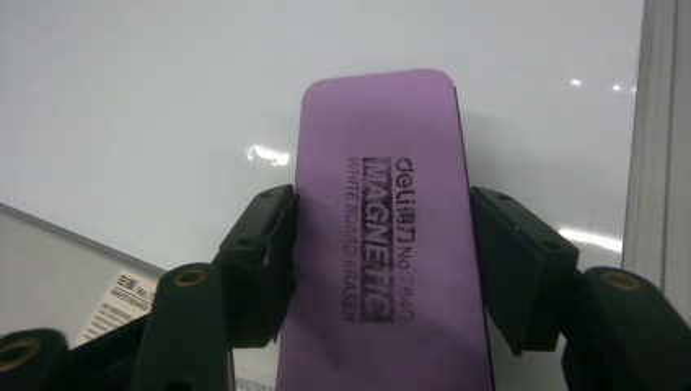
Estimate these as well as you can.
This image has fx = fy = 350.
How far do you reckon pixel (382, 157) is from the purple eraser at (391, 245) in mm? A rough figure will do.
23mm.
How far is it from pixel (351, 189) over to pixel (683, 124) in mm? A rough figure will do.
137mm.
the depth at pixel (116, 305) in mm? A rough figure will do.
139mm.
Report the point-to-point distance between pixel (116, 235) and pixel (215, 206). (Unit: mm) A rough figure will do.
50mm.
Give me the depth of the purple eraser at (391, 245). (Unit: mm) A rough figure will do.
85mm.
